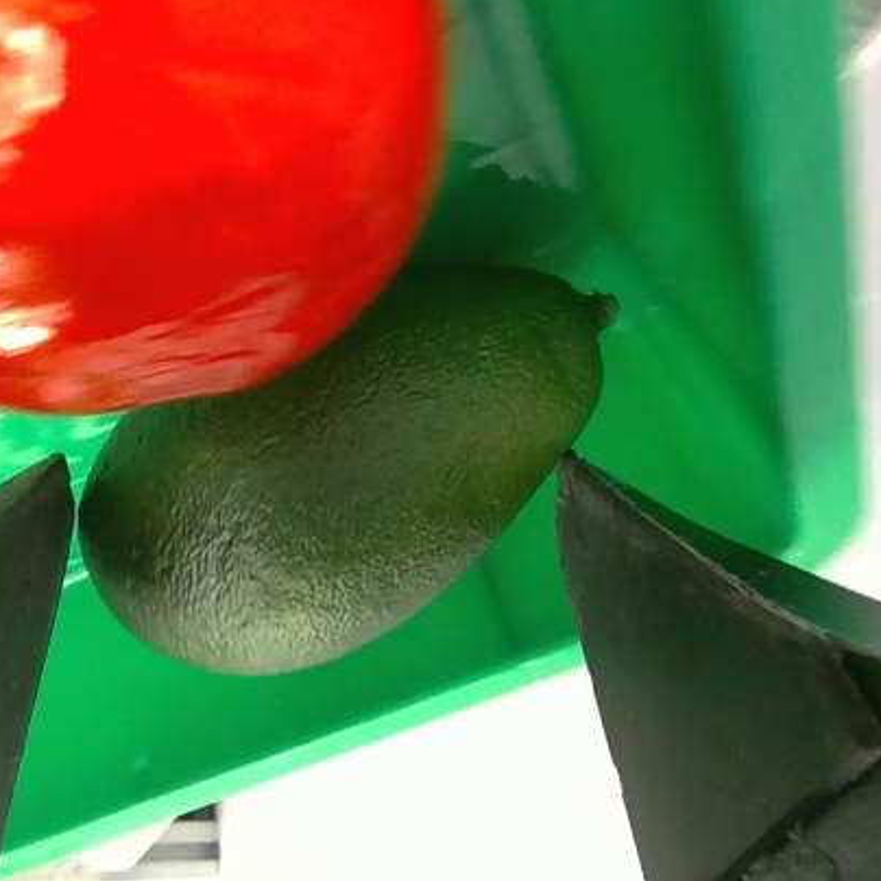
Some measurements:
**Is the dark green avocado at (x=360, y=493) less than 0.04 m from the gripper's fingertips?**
Yes.

